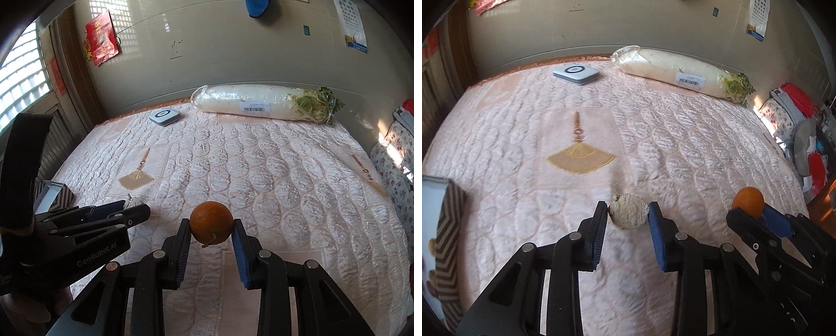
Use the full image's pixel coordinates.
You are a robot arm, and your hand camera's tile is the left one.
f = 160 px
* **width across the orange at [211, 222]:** 3 centimetres
